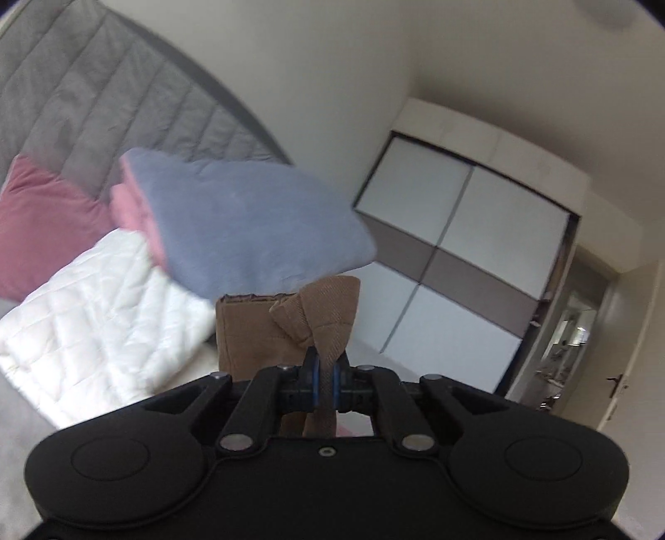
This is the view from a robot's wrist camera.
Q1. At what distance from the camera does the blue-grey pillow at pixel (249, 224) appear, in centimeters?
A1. The blue-grey pillow at pixel (249, 224) sits about 72.7cm away.

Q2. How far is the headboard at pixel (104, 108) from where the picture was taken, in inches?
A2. Roughly 22.4in.

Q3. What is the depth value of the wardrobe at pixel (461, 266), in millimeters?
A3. Its depth is about 2113mm.

